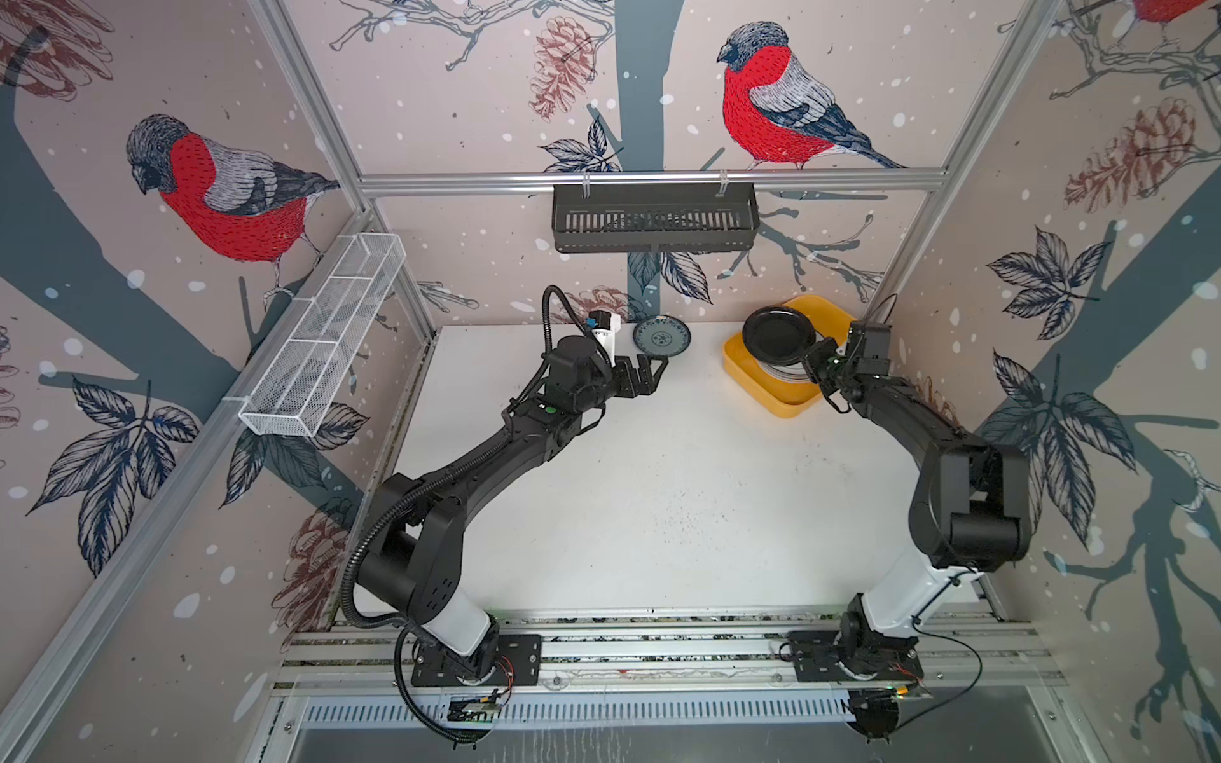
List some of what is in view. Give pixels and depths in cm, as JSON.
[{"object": "black hanging wire basket", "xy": [603, 221], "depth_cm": 107.6}]
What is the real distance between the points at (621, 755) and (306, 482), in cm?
67.9
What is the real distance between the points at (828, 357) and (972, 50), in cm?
56.9
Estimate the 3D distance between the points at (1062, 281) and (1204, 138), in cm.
21.3
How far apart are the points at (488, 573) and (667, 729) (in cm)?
37.7
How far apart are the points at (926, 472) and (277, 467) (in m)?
0.932
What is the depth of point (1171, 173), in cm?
55.0
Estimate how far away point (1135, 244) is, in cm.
59.0
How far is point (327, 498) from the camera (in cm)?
87.1
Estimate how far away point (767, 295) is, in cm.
119.9
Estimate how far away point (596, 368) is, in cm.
65.4
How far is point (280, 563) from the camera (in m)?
0.762
